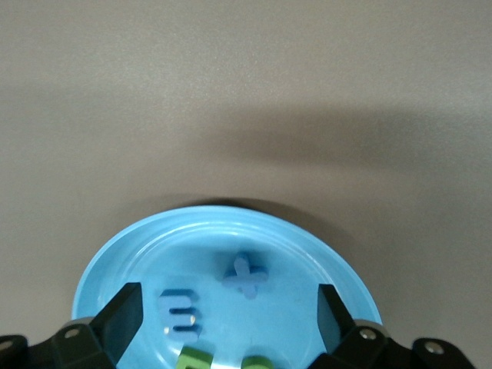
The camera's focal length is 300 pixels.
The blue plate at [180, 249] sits 2.0 inches from the gripper's fingertips.
